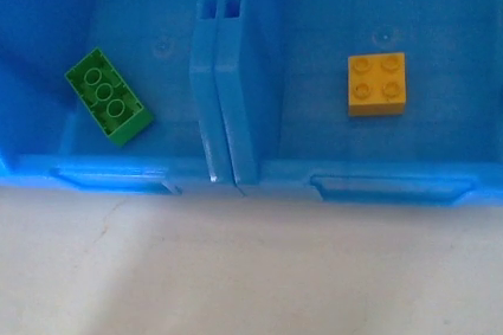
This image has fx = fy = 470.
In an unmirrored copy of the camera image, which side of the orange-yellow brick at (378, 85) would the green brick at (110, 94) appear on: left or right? left
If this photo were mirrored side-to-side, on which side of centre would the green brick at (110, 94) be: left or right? right
